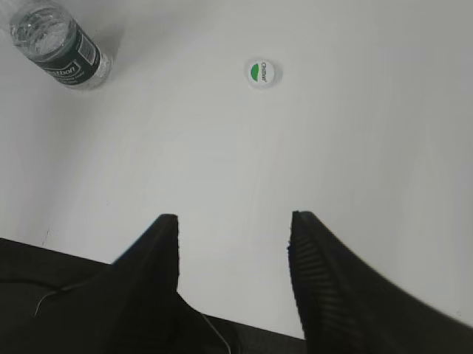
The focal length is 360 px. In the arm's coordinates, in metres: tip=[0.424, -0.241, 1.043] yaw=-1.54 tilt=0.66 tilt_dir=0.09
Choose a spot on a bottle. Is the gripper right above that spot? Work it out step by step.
Bottle: pixel (59, 45)
Where the gripper would land: (242, 246)
Error right in the picture ≈ -0.164 m
Error up in the picture ≈ 0.182 m
Picture right, in the arm's axes = (cos(yaw), sin(yaw)) = (cos(-1.54), sin(-1.54)) = (0.031, -1.000)
Picture up, in the arm's axes = (-sin(yaw), cos(yaw)) = (1.000, 0.031)
Move = error right × picture right + error up × picture up = -0.164 × (0.031, -1.000) + 0.182 × (1.000, 0.031) = (0.177, 0.170) m
Goal = tip + move = (0.424, -0.241) + (0.177, 0.170) = (0.601, -0.071) m
Length of the move = √(0.177² + 0.170²) = 0.245 m
Lined up (within 0.02 m)? 0.245 ≥ 0.02, so no
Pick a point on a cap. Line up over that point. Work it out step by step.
Cap: pixel (259, 72)
Where the gripper would land: (242, 246)
Error right in the picture ≈ 0.023 m
Error up in the picture ≈ 0.191 m
Picture right, in the arm's axes = (cos(yaw), sin(yaw)) = (cos(-1.54), sin(-1.54)) = (0.031, -1.000)
Picture up, in the arm's axes = (-sin(yaw), cos(yaw)) = (1.000, 0.031)
Move = error right × picture right + error up × picture up = 0.023 × (0.031, -1.000) + 0.191 × (1.000, 0.031) = (0.192, -0.017) m
Goal = tip + move = (0.424, -0.241) + (0.192, -0.017) = (0.616, -0.258) m
Length of the move = √(0.192² + (-0.017)²) = 0.193 m
Lined up before moving (within 0.02 m)? 0.193 ≥ 0.02, so no
